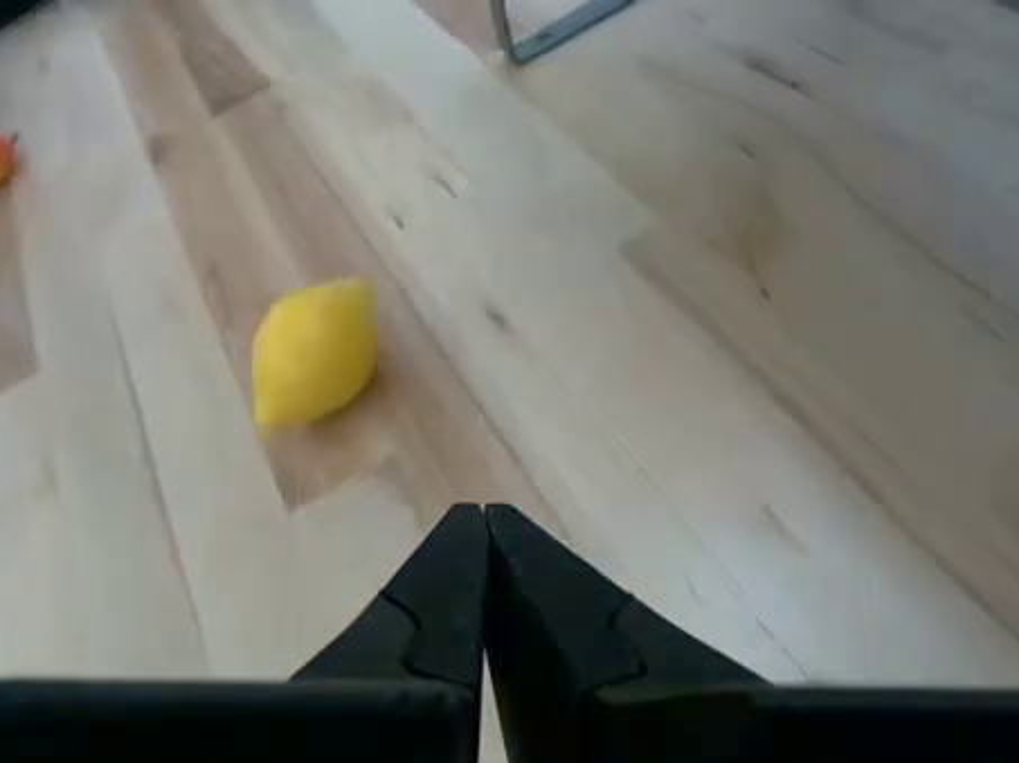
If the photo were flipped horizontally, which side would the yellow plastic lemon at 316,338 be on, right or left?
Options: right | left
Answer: right
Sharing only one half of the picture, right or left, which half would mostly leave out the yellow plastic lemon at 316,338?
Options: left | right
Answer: right
